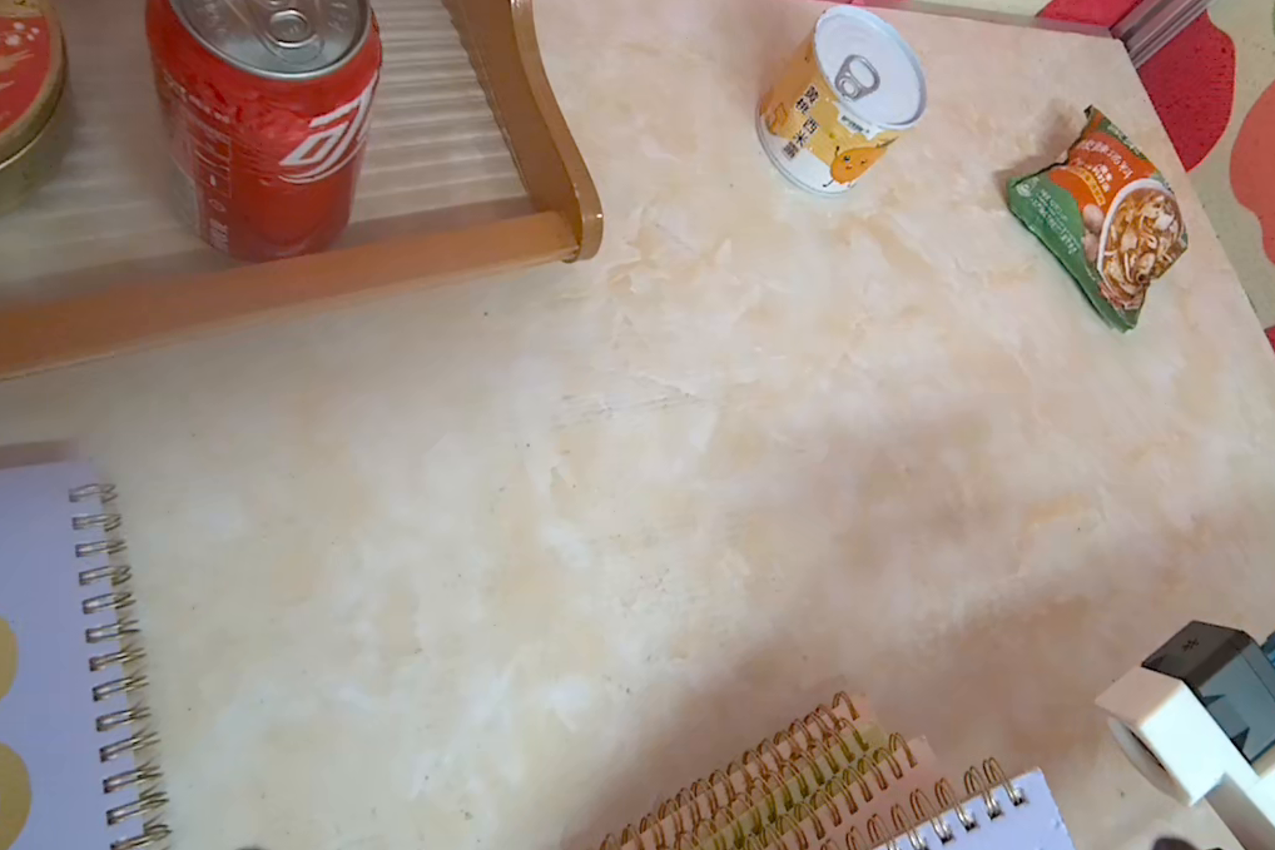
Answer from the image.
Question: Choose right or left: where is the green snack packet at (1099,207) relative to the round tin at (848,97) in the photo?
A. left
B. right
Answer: B. right

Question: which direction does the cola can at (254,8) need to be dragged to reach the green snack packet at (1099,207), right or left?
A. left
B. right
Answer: B. right

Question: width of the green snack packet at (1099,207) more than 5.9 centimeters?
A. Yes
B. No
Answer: A. Yes

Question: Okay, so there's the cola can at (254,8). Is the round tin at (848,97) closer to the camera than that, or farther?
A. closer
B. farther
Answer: B. farther

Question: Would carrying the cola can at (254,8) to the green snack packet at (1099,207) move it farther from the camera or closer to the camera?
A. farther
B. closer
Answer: A. farther

